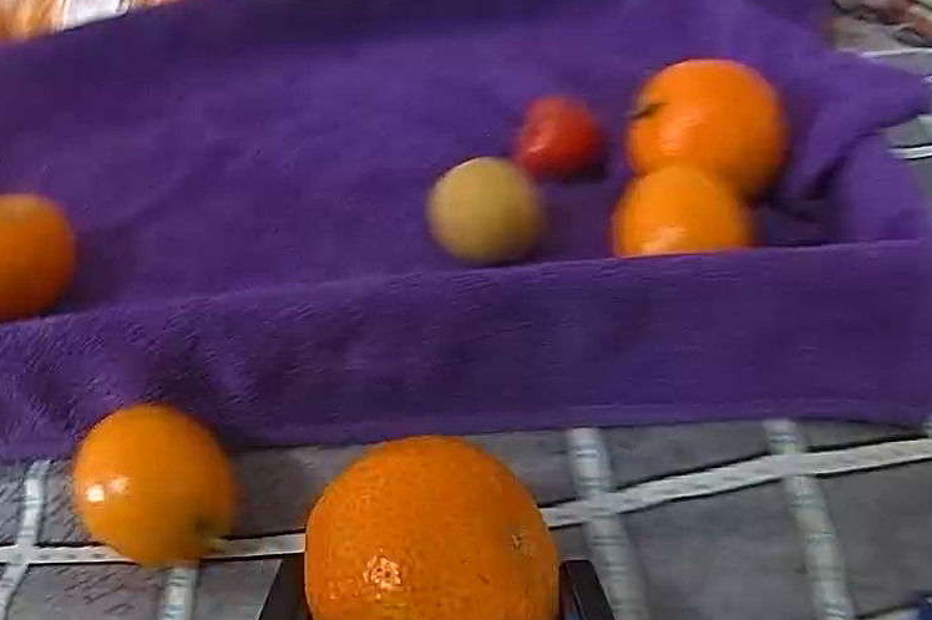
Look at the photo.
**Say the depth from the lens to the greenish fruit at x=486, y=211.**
179 millimetres

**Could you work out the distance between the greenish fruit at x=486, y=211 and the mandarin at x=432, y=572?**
107 millimetres

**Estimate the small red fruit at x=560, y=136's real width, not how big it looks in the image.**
24 millimetres

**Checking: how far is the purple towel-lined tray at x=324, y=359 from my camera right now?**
148 millimetres

